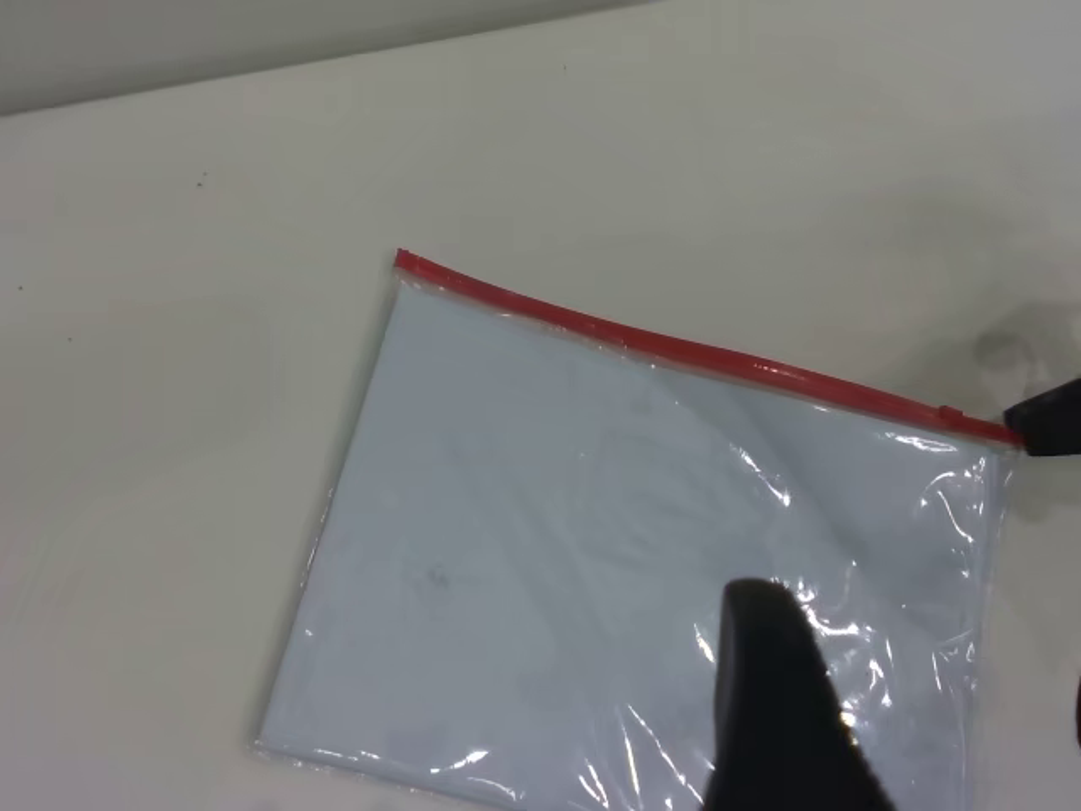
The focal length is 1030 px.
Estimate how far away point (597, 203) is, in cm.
54.9
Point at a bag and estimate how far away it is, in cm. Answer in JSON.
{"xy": [559, 541], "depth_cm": 46.4}
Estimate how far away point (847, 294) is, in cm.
55.4
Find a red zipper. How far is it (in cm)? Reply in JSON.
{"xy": [676, 347], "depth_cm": 51.9}
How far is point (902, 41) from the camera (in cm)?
63.1
